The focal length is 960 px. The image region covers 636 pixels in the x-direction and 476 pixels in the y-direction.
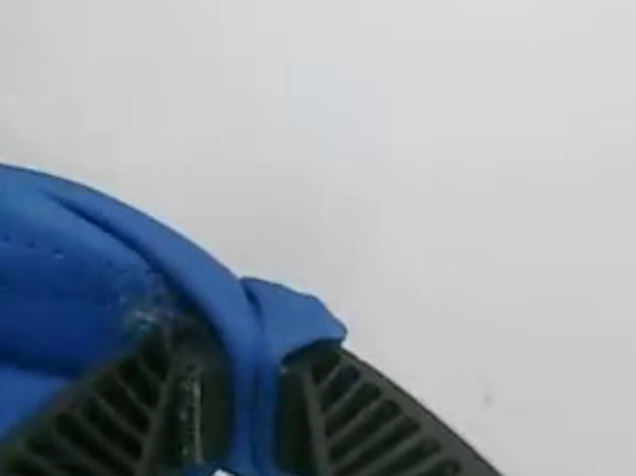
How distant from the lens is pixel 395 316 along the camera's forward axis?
0.273m

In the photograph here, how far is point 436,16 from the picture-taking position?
0.930 feet

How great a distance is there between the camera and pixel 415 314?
0.273 m

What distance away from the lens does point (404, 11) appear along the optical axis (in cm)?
28.4

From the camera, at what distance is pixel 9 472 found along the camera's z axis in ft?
0.308

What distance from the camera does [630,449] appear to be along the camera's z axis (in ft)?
0.870

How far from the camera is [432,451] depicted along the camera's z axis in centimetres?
10.2
